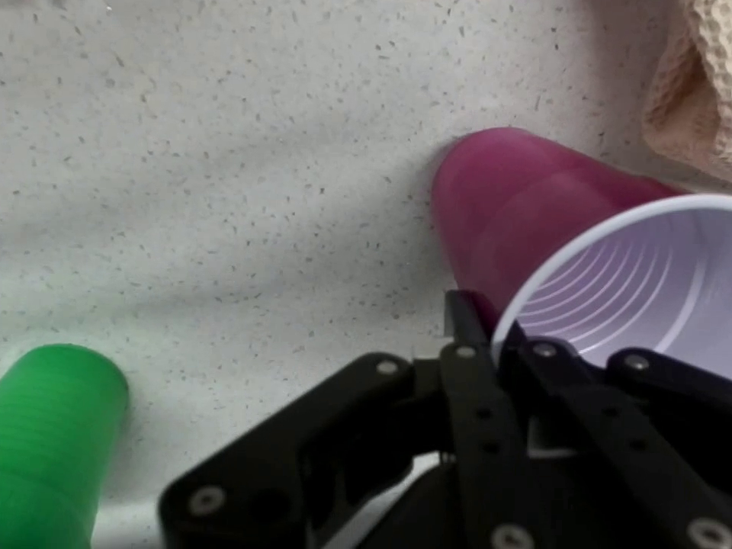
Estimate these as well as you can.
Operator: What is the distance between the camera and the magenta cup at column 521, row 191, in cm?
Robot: 16.2 cm
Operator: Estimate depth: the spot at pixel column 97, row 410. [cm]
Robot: 26.2 cm
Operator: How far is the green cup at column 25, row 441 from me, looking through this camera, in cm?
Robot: 22.1 cm
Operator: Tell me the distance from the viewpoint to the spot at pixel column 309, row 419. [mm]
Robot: 104 mm
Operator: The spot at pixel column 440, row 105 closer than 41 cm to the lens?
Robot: yes
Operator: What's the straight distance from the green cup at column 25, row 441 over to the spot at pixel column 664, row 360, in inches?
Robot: 8.9 in
